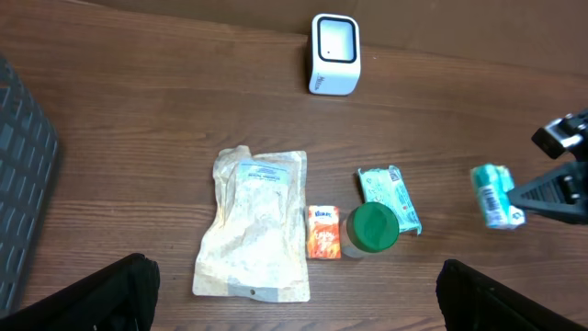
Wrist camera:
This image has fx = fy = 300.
closer_to_gripper the pale pouch @ (250, 260) vs the packet @ (382, 183): the pale pouch
